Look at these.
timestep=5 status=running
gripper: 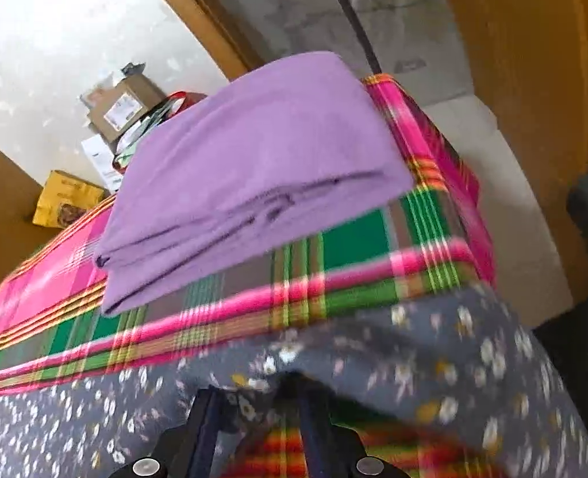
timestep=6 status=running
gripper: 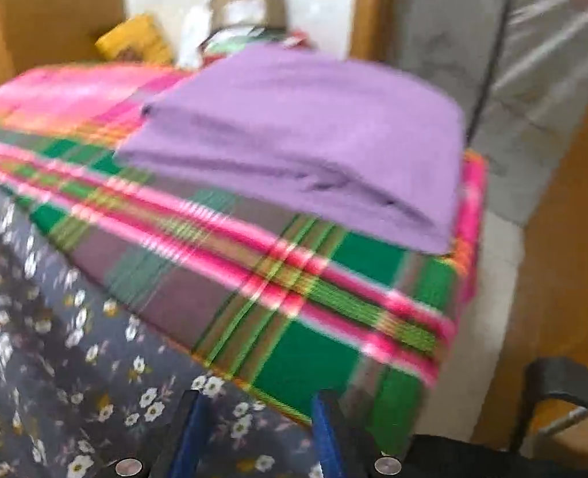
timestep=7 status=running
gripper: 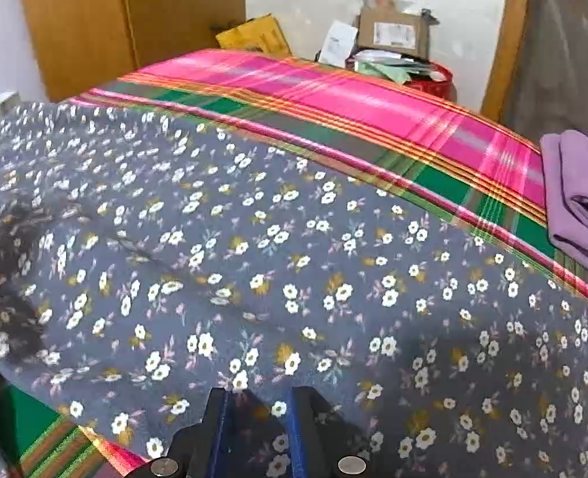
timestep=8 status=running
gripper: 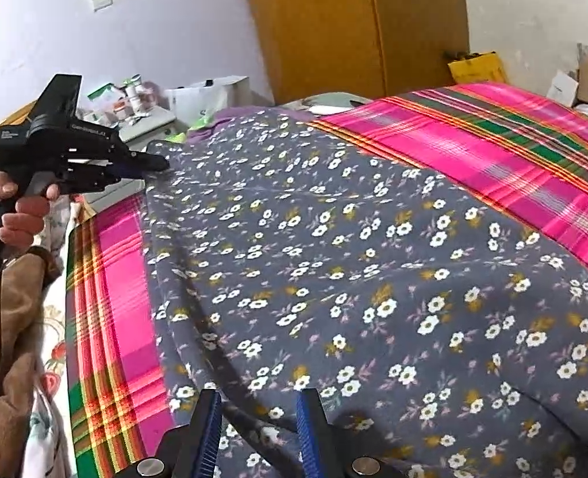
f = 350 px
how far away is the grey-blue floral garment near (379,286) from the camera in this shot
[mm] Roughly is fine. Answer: 169 millimeters
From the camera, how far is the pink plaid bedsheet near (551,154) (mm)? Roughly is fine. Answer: 312 millimeters
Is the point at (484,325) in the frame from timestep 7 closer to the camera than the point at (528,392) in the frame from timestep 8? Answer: No
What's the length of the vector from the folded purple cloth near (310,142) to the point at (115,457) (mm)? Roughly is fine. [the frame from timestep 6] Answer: 188 millimeters
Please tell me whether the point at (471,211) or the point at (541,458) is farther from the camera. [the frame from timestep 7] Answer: The point at (471,211)
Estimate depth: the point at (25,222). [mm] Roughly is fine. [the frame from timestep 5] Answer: 1157 millimeters
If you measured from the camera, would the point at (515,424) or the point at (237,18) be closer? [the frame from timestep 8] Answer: The point at (515,424)
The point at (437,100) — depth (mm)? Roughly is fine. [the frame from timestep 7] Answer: 375 millimeters
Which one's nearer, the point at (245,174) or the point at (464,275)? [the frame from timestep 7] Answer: The point at (464,275)
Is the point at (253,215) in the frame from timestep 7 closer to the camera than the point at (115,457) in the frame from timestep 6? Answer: No
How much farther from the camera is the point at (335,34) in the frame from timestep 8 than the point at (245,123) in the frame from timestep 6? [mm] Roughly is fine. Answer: 902 millimeters
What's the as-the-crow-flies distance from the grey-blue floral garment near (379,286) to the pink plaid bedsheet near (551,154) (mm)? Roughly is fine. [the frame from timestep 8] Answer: 311 millimeters
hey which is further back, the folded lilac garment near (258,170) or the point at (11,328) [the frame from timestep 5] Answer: The point at (11,328)
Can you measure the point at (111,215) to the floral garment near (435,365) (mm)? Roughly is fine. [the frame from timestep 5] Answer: 253 millimeters
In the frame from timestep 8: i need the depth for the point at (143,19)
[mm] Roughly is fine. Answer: 1285 millimeters
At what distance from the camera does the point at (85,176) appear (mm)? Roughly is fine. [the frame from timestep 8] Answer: 320 millimeters
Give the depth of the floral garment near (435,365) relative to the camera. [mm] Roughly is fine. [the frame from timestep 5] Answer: 114 millimeters
